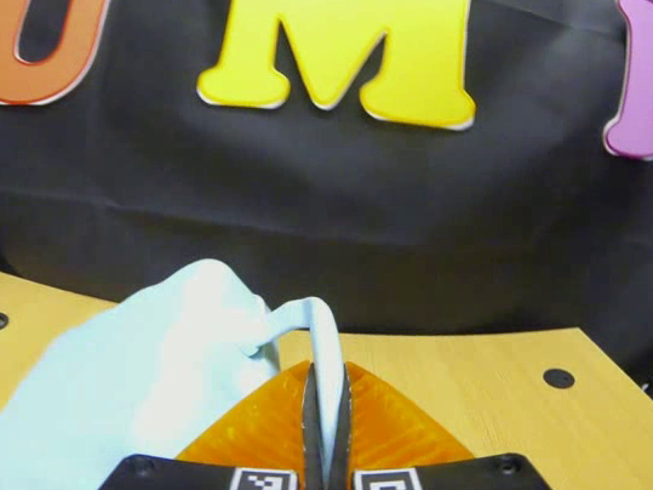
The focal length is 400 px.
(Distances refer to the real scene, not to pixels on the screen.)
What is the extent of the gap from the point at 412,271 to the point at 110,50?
507 millimetres

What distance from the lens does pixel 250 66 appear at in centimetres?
37.5

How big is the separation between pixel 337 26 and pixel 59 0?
0.380m

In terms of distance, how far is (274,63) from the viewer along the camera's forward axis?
1.235ft

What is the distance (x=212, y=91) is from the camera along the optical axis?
387mm

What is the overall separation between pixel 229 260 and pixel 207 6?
1.166 feet

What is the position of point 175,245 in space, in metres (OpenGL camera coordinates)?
(-0.198, -0.005, -0.476)

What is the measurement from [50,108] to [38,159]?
0.276 feet

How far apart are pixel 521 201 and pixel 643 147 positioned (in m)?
0.237

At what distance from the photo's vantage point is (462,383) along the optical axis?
1.493ft

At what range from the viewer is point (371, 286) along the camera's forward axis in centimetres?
51.4

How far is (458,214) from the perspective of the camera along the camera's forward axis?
46.8 centimetres

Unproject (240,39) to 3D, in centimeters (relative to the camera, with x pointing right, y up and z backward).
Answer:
(-9.7, 25.3, -35.7)

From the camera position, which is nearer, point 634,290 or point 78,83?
point 78,83

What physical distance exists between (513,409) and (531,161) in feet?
1.187

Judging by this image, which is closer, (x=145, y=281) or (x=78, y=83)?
(x=78, y=83)

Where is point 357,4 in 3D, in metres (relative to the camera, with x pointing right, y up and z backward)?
(0.033, 0.294, -0.338)

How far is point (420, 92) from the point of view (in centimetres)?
38.8

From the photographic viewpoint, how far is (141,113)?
1.304 feet

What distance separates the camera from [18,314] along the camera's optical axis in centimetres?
42.0
